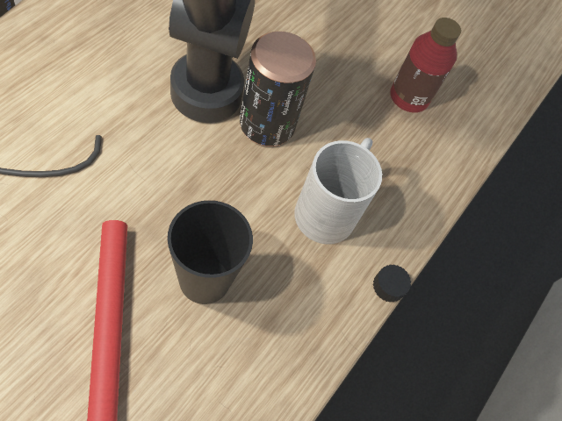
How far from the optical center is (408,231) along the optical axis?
669mm

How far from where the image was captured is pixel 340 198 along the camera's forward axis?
56.0 centimetres

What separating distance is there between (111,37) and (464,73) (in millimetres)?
452

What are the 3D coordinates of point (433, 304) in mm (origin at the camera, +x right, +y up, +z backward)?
(346, -214, -1366)

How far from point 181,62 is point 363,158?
0.242 m

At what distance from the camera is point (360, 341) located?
60.1cm

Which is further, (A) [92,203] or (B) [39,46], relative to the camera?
(B) [39,46]

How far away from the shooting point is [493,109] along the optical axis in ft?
2.537

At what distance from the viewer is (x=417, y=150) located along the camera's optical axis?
72.3 centimetres

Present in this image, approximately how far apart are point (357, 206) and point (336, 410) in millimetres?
771

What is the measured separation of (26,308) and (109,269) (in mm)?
84

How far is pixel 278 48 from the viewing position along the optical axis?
23.61 inches

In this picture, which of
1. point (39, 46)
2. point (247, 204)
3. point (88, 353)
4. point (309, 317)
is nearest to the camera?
point (88, 353)

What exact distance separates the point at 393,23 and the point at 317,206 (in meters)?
0.358

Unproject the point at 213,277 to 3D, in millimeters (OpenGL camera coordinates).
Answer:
(-56, -56, -500)

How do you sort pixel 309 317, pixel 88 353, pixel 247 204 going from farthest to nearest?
1. pixel 247 204
2. pixel 309 317
3. pixel 88 353

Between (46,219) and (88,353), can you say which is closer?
(88,353)

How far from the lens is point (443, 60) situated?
672 millimetres

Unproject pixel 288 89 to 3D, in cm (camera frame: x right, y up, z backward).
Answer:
(0.7, 12.0, -59.8)

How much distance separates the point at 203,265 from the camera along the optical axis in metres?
0.608

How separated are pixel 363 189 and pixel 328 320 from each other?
139mm

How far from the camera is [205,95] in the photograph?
0.667 metres
